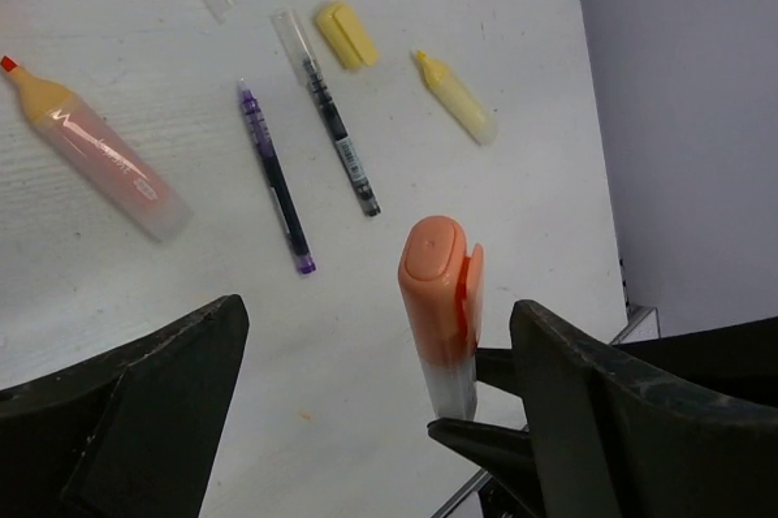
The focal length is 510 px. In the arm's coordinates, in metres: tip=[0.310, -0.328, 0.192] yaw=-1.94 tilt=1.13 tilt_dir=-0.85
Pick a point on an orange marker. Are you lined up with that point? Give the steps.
Orange marker: at (56, 111)
Going straight down, the gripper lands at: (376, 309)
Offset right in the picture ~ -0.055 m
Offset up in the picture ~ 0.083 m
Picture right, in the arm's axes = (cos(yaw), sin(yaw)) = (cos(-1.94), sin(-1.94)) = (-0.361, -0.933)
Picture up, in the arm's axes = (-sin(yaw), cos(yaw)) = (0.933, -0.361)
Move = offset right * picture right + offset up * picture up = -0.055 * (-0.361, -0.933) + 0.083 * (0.933, -0.361) = (0.097, 0.021) m
New position = tip + move = (0.310, -0.328) + (0.097, 0.021) = (0.407, -0.307) m
Length of the move = sqrt(0.097**2 + 0.021**2) = 0.099 m
Lined up (within 0.02 m)? 0.099 >= 0.02, so no
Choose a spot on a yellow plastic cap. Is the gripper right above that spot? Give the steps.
Yellow plastic cap: at (340, 25)
Going straight down, the gripper lands at: (376, 309)
Offset right in the picture ~ 0.095 m (measured in the arm's xy plane; from this camera angle, the point appears left of the landing spot)
Offset up in the picture ~ 0.168 m
Picture right, in the arm's axes = (cos(yaw), sin(yaw)) = (cos(-1.94), sin(-1.94)) = (-0.361, -0.933)
Picture up, in the arm's axes = (-sin(yaw), cos(yaw)) = (0.933, -0.361)
Move = offset right * picture right + offset up * picture up = 0.095 * (-0.361, -0.933) + 0.168 * (0.933, -0.361) = (0.122, -0.149) m
New position = tip + move = (0.310, -0.328) + (0.122, -0.149) = (0.432, -0.477) m
Length of the move = sqrt(0.122**2 + (-0.149)**2) = 0.193 m
Lined up (within 0.02 m)? 0.193 >= 0.02, so no
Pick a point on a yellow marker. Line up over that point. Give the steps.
Yellow marker: at (478, 120)
Going straight down, the gripper lands at: (376, 309)
Offset right in the picture ~ 0.238 m
Offset up in the picture ~ 0.138 m
Picture right, in the arm's axes = (cos(yaw), sin(yaw)) = (cos(-1.94), sin(-1.94)) = (-0.361, -0.933)
Picture up, in the arm's axes = (-sin(yaw), cos(yaw)) = (0.933, -0.361)
Move = offset right * picture right + offset up * picture up = 0.238 * (-0.361, -0.933) + 0.138 * (0.933, -0.361) = (0.043, -0.272) m
New position = tip + move = (0.310, -0.328) + (0.043, -0.272) = (0.353, -0.600) m
Length of the move = sqrt(0.043**2 + (-0.272)**2) = 0.275 m
Lined up before moving (within 0.02 m)? 0.275 >= 0.02, so no
